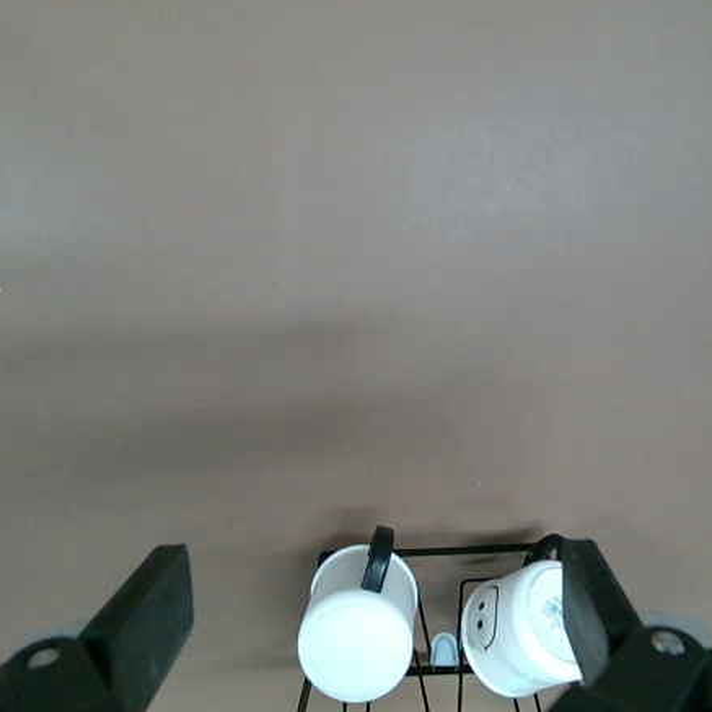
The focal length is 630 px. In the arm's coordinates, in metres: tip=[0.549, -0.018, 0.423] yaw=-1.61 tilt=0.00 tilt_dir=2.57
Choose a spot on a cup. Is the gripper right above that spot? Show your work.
Cup: at (356, 639)
Spot straight below the gripper: (404, 333)
Gap right in the image ≈ -0.037 m
Gap up in the image ≈ -0.207 m
Image right, in the arm's axes = (cos(yaw), sin(yaw)) = (cos(-1.61), sin(-1.61)) = (-0.039, -0.999)
Image up, in the arm's axes = (-sin(yaw), cos(yaw)) = (0.999, -0.039)
Move = gap right × image right + gap up × image up = -0.037 × (-0.039, -0.999) + (-0.207) × (0.999, -0.039) = (-0.205, 0.045) m
Goal = tip + move = (0.549, -0.018) + (-0.205, 0.045) = (0.344, 0.027) m
Distance to move = √((-0.205)² + 0.045²) = 0.210 m
Lined up (within 0.02 m)? 0.210 ≥ 0.02, so no
